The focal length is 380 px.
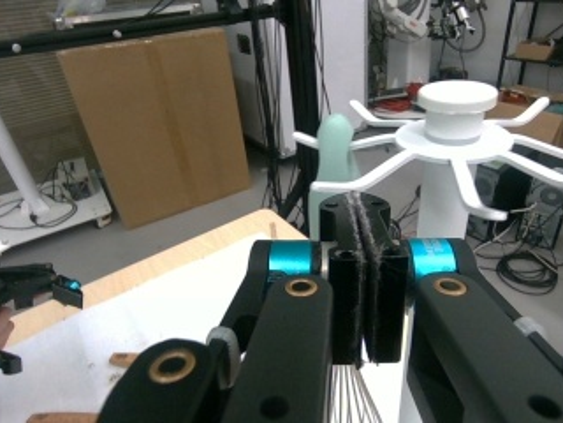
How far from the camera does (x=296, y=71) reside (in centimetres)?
138.3

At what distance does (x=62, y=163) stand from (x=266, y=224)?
207.4 cm

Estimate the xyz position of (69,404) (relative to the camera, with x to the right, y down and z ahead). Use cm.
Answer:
(-28.5, 26.0, 53.6)

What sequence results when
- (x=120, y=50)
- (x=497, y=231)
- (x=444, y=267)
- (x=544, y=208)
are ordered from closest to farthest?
1. (x=444, y=267)
2. (x=544, y=208)
3. (x=497, y=231)
4. (x=120, y=50)

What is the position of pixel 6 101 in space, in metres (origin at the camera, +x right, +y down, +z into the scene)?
(-1.544, -0.620, 2.265)

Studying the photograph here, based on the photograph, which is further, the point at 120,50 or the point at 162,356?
the point at 120,50

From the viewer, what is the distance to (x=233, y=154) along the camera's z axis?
220.0cm

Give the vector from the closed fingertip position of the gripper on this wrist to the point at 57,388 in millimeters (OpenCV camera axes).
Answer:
(-332, 241, 449)

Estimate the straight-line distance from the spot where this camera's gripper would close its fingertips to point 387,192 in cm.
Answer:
211.4

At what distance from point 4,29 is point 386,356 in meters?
2.74

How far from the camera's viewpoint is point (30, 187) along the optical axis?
213.3cm

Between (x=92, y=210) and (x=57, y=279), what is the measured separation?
5.809 feet

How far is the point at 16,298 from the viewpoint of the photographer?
0.48 m

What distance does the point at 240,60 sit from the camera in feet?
7.68

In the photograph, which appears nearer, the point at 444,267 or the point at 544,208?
the point at 444,267

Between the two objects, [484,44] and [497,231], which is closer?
[497,231]

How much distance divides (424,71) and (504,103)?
0.75 meters

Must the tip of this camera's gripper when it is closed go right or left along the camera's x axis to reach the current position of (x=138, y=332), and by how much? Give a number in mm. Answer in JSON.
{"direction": "left", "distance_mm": 245}

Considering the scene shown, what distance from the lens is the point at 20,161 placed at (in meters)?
2.08

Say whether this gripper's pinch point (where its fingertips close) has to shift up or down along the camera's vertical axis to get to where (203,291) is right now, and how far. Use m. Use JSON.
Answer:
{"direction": "down", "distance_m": 0.133}

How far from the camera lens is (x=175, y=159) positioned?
2054 mm

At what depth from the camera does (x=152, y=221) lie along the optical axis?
2.14m

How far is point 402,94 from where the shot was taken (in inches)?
112.36

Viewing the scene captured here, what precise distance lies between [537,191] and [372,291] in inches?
67.61

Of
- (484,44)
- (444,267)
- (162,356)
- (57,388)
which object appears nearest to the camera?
(162,356)

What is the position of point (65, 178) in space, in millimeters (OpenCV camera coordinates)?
(-1214, -185, 2254)

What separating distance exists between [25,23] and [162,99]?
38.74 inches
